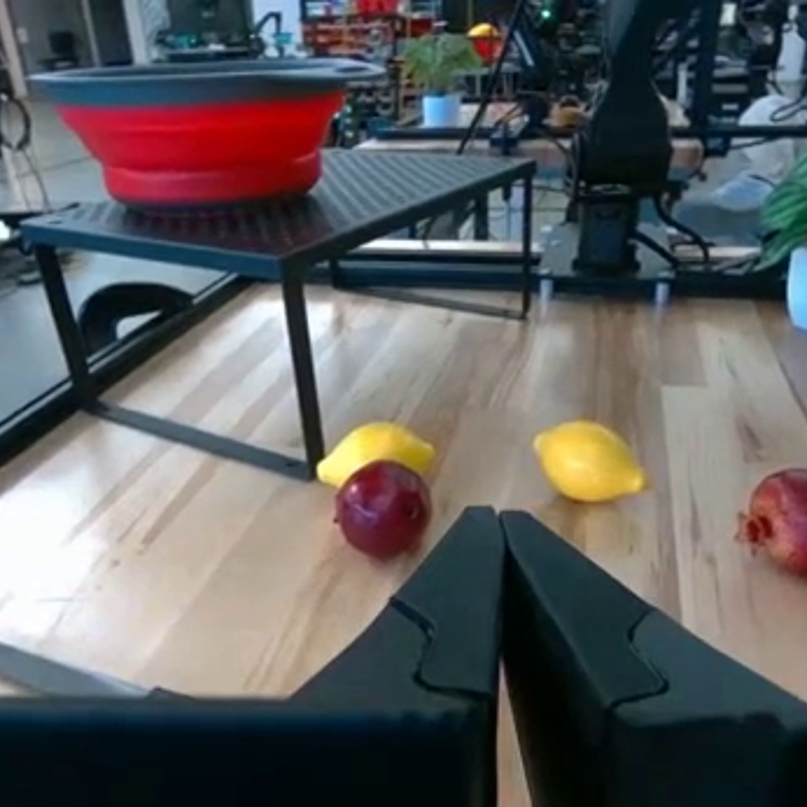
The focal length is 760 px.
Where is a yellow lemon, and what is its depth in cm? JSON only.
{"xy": [588, 458], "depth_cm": 40.9}
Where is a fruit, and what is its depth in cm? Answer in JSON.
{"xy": [801, 521], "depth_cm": 34.7}
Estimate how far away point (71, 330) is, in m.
0.525
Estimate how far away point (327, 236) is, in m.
0.415
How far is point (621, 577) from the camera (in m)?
0.363
